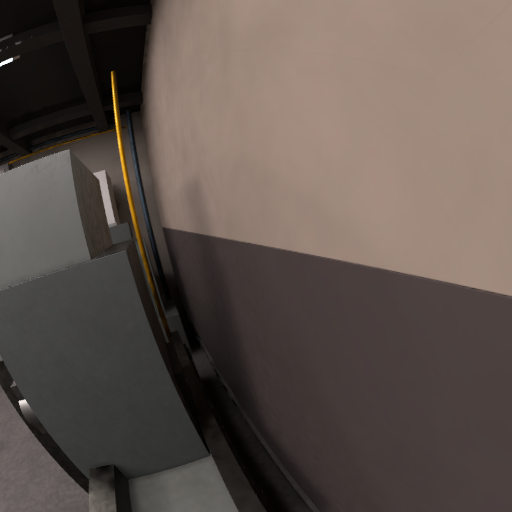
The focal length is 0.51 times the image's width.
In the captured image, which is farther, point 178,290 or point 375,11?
point 178,290

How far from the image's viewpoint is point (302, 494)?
1072mm

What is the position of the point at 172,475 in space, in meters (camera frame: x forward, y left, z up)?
(1.037, 0.456, -1.198)

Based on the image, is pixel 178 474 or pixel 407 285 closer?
pixel 407 285

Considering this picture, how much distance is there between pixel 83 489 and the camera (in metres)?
1.07

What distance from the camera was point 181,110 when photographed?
1154 millimetres

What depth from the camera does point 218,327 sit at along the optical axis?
1.74 m

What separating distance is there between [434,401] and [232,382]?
6.340 ft

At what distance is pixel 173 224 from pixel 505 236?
103.08 inches

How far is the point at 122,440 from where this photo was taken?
0.96 m

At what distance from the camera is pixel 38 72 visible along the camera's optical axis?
165.7cm

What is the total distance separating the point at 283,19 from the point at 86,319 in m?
1.12

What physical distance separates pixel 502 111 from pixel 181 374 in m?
1.50

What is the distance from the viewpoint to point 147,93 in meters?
2.42

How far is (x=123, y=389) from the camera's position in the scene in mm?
956

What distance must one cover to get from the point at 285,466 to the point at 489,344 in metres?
1.62

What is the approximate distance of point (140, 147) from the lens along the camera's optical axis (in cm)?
396.2

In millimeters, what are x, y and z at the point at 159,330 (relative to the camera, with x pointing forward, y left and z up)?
(1495, 590, -455)

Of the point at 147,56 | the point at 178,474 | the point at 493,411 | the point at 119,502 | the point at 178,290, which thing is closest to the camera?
the point at 493,411

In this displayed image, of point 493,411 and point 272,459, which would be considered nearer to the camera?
point 493,411

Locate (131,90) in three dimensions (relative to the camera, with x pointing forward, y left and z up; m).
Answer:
(3.019, 1.815, 2.413)

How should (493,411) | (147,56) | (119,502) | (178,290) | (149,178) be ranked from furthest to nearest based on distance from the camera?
(178,290) → (149,178) → (147,56) → (119,502) → (493,411)

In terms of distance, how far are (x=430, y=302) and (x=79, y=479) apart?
2.24m
